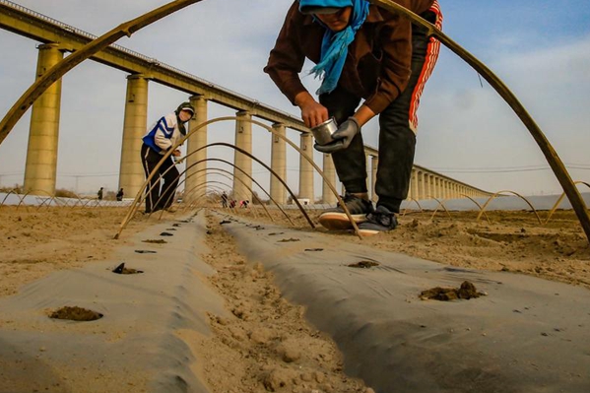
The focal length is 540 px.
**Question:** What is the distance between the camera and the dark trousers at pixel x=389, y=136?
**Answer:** Close to 1.93 m.

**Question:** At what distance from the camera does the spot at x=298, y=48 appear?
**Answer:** The spot at x=298, y=48 sits about 1.99 m away.

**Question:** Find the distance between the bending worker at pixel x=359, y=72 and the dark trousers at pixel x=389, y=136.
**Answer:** Just about 0.27 m.

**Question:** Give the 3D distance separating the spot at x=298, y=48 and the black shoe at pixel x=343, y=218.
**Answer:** Best guess: 0.69 m.

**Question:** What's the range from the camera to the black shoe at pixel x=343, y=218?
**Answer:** Around 2.13 m.

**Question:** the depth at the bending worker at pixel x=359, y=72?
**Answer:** Around 2.02 m.

